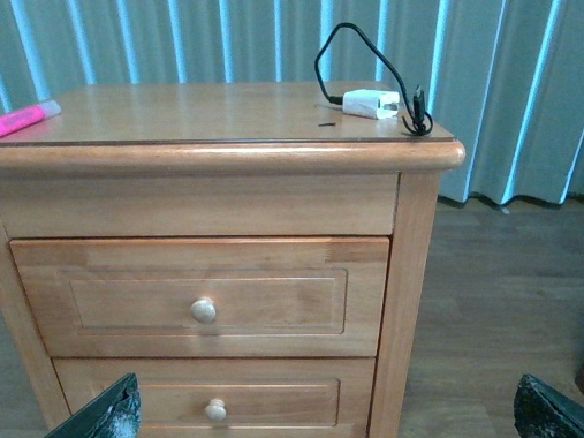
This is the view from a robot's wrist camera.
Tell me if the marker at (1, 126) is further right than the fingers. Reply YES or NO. NO
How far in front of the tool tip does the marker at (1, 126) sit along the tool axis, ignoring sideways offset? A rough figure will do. About 36 centimetres along the axis.
